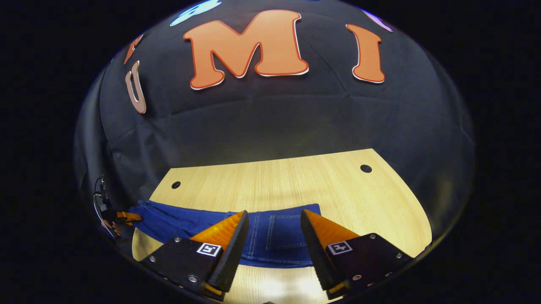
What distance separates the point at column 215, row 166 from the camera? I need it in inches. Answer in a sentence. Answer: Relative to the camera, the point at column 215, row 166 sits at a depth of 24.3 inches.
how far away is the bench seen at column 296, row 181 from the camera in this shot
I need it in inches. Answer in a sentence. Answer: The z-distance from the camera to the bench seen at column 296, row 181 is 19.1 inches.
Assess if the jeans seen at column 270, row 236 is at a larger distance from the camera than the point at column 250, row 139. Answer: nope
Judging from the image, how far is the bench seen at column 296, row 181 from the point at column 256, row 53? I need it in inches. Answer in a sentence. Answer: The straight-line distance between the bench seen at column 296, row 181 and the point at column 256, row 53 is 19.5 inches.
What depth would a depth sensor at the camera report for the point at column 316, row 76? I need it in inches. Answer in a sentence. Answer: Looking through the camera, the point at column 316, row 76 is about 12.6 inches away.
